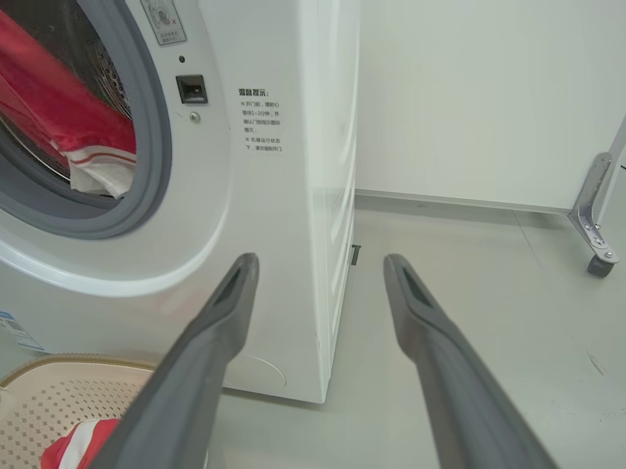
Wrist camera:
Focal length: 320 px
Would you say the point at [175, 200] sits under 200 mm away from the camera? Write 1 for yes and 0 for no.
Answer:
0
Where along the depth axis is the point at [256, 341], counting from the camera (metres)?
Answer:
0.394
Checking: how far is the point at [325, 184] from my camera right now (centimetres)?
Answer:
31.2
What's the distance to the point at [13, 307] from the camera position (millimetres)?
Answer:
466
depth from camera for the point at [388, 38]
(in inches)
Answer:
27.0
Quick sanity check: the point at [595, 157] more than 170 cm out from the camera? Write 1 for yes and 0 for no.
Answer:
0
